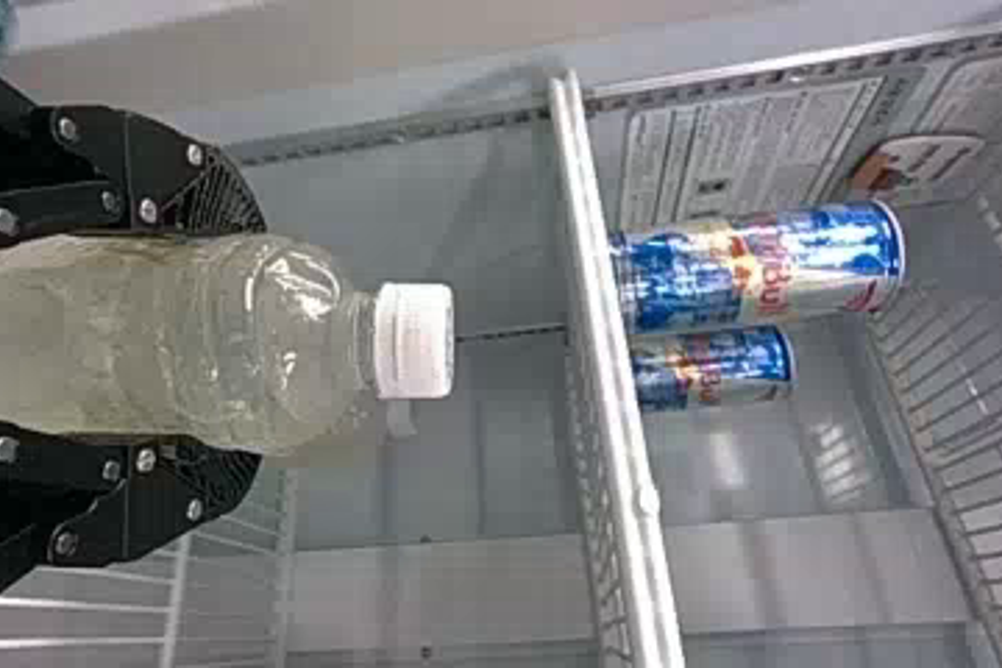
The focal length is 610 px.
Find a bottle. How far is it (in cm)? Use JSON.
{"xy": [212, 340], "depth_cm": 13.8}
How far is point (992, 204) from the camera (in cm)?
41.1
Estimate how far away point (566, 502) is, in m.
0.558
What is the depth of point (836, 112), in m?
0.361
